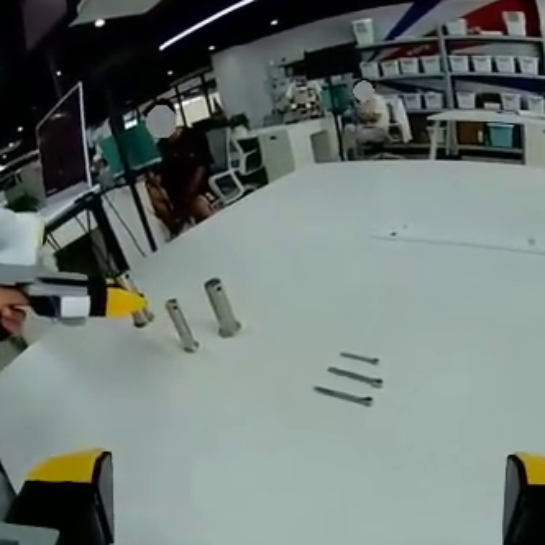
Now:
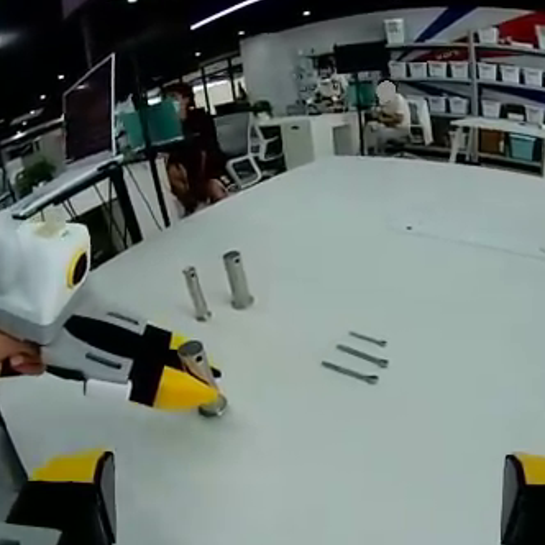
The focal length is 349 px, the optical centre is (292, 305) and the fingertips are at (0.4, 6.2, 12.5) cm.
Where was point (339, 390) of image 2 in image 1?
[334, 414]
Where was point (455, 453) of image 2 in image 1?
[457, 469]
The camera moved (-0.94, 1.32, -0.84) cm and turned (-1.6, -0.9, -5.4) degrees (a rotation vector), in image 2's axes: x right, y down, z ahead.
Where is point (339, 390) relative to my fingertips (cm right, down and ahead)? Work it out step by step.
Same point in image 1: (334, 414)
Lens distortion: too large to triangulate
Depth ≈ 27.6 cm
Right of the camera ≈ 3.9 cm
Down from the camera ≈ 6.9 cm
From the fingertips = (right, down, depth) - fingertips = (3.9, 6.9, 27.6) - (0.4, 6.2, 12.5) = (3.5, 0.7, 15.1) cm
Would the fingertips close on that exact spot? no
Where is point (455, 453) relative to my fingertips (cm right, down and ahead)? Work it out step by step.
Same point in image 1: (457, 469)
Lens distortion: too large to triangulate
Depth ≈ 20.7 cm
Right of the camera ≈ 11.3 cm
Down from the camera ≈ 10.3 cm
From the fingertips = (right, down, depth) - fingertips = (11.3, 10.3, 20.7) - (0.4, 6.2, 12.5) = (10.9, 4.1, 8.2) cm
Would the fingertips close on that exact spot? no
